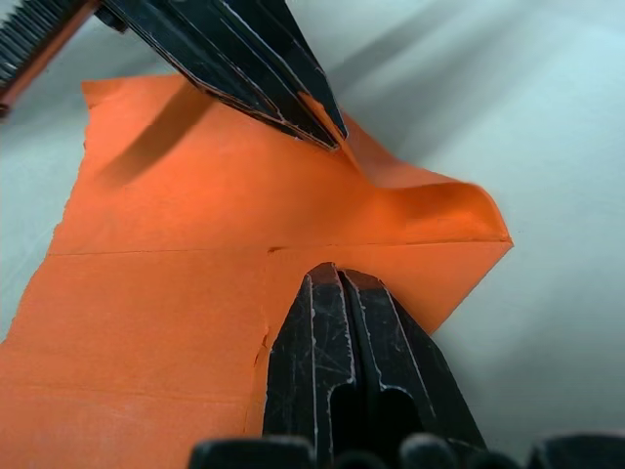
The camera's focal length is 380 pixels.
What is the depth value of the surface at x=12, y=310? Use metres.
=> Approx. 0.115 m
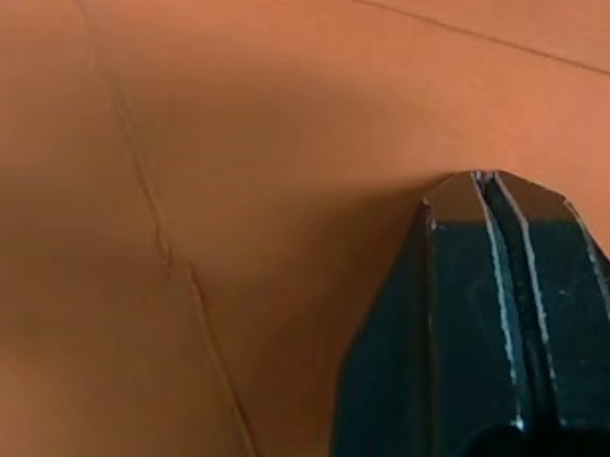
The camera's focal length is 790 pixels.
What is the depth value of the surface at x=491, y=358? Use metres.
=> Approx. 0.062 m
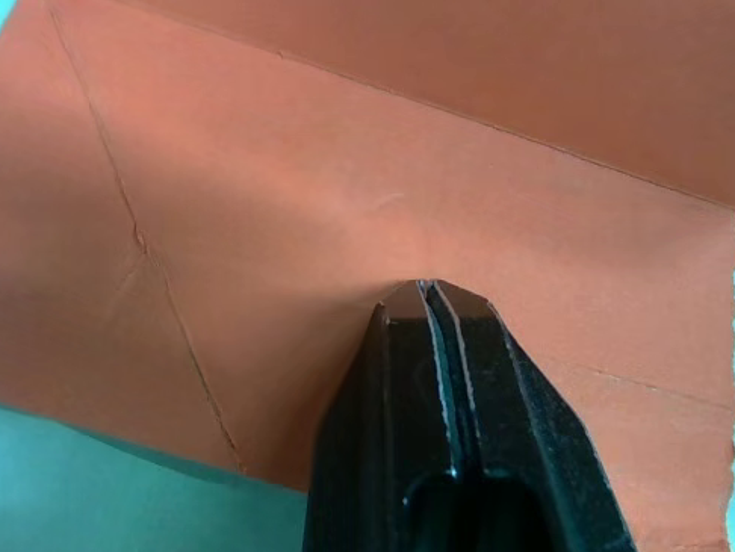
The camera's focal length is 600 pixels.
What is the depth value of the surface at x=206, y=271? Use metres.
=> Approx. 0.095 m
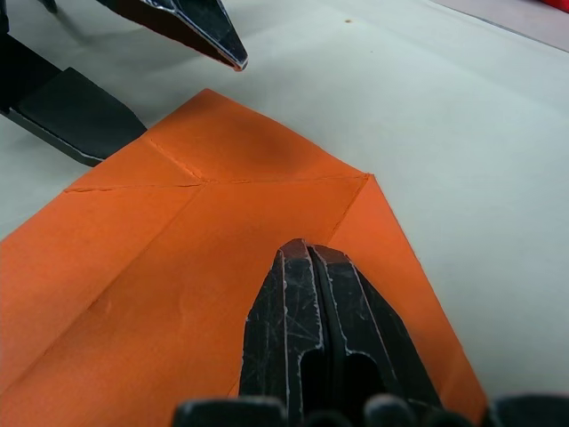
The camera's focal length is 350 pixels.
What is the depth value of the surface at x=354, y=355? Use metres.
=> Approx. 0.058 m
